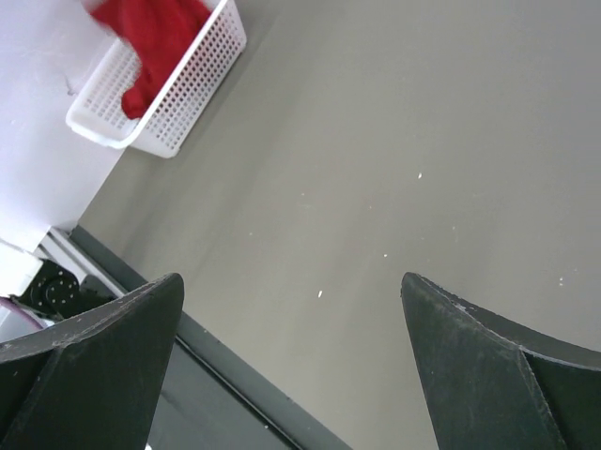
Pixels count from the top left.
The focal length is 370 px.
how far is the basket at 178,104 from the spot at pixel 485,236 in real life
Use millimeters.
512 millimeters

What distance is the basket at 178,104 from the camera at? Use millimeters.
619 millimeters

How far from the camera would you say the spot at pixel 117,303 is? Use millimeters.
106 millimeters

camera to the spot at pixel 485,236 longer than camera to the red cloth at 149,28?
No

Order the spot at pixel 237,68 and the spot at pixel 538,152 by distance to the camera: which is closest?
The spot at pixel 538,152

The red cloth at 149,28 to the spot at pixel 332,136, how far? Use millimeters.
368 millimeters

